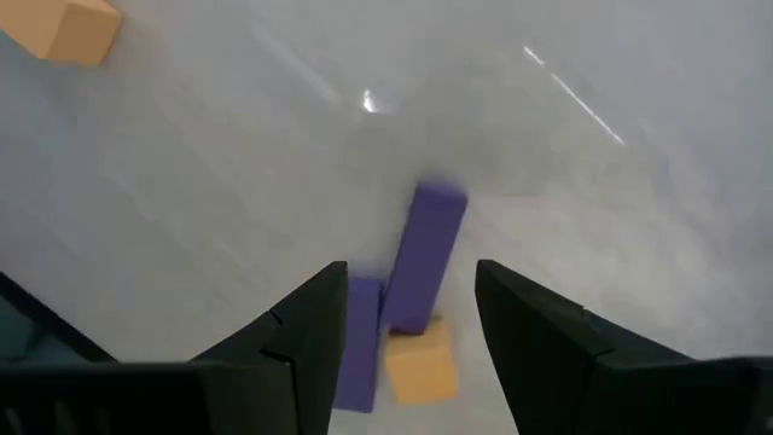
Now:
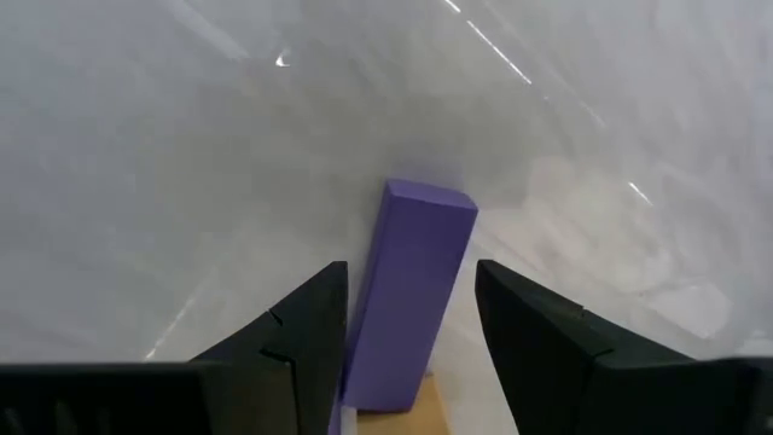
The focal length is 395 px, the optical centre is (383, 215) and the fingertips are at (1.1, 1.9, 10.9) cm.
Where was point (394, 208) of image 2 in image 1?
[417, 198]
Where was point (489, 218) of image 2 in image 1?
[488, 208]
